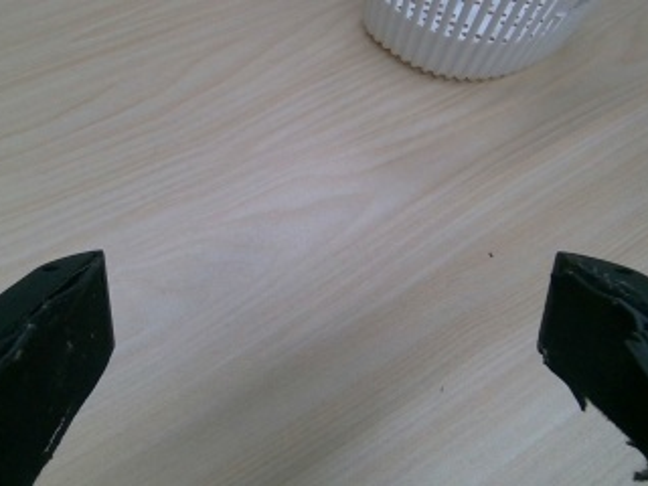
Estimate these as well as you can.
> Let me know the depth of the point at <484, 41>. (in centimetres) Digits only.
24.7
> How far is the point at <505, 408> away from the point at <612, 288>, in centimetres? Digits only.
13.5
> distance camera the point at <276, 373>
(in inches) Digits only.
7.4
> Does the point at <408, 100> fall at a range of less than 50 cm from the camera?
yes
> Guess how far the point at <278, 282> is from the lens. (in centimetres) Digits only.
20.7
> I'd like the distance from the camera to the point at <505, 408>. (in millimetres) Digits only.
194
